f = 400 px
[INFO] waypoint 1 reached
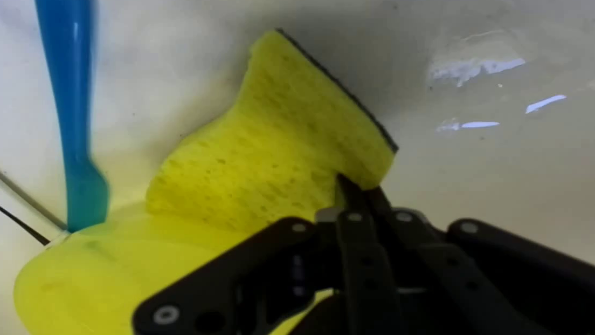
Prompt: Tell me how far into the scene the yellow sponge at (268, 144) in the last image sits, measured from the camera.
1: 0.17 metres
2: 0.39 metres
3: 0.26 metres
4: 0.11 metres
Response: 1: 0.17 metres

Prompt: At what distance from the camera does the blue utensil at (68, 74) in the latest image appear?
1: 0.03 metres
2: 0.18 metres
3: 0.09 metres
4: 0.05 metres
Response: 2: 0.18 metres

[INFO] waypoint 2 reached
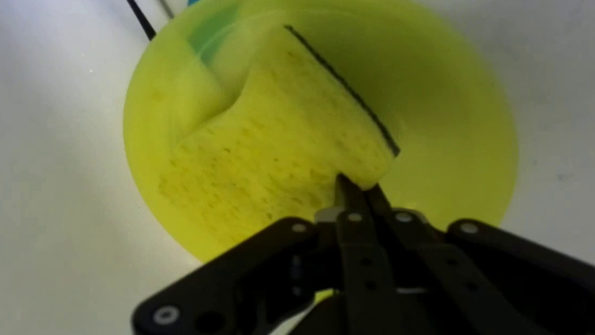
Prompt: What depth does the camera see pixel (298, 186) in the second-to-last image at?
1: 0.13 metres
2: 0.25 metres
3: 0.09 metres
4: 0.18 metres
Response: 4: 0.18 metres

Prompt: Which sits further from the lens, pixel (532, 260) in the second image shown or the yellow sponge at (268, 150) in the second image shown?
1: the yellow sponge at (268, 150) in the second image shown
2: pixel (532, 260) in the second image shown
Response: 1: the yellow sponge at (268, 150) in the second image shown

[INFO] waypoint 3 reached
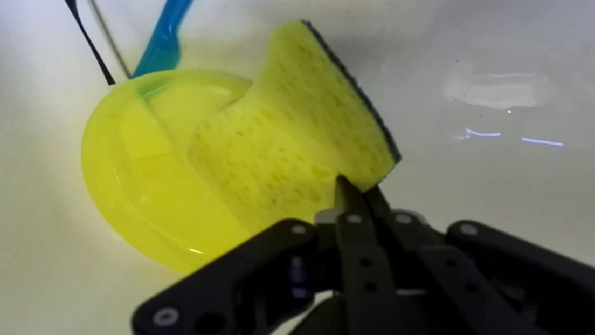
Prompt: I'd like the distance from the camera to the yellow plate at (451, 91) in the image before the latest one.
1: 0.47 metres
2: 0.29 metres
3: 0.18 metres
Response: 3: 0.18 metres

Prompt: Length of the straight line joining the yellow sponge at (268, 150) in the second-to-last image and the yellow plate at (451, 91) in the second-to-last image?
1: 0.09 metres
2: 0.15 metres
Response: 1: 0.09 metres

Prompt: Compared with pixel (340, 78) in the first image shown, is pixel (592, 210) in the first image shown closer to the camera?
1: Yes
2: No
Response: 2: No

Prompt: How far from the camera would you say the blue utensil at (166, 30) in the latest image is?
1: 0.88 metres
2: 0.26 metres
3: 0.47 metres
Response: 2: 0.26 metres

